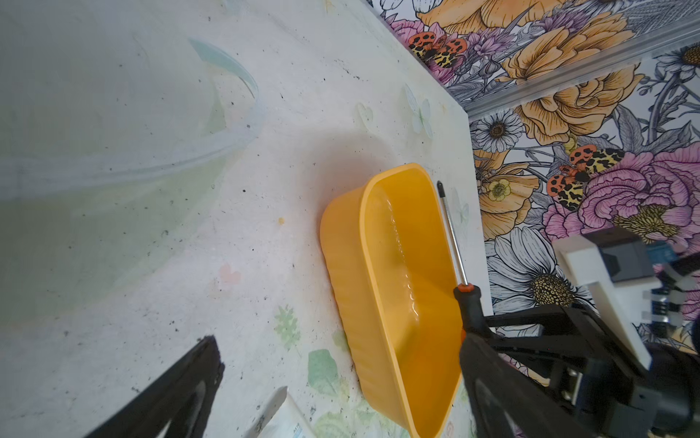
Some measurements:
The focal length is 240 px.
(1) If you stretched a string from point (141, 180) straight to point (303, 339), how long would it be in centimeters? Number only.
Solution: 16.7
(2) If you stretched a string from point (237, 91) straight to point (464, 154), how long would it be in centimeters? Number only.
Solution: 60.1
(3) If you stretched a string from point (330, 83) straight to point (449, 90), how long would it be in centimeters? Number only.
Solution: 54.0
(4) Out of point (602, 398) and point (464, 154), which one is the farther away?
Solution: point (464, 154)
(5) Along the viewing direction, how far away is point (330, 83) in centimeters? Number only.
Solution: 29.1
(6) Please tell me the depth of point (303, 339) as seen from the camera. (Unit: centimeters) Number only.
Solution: 21.9
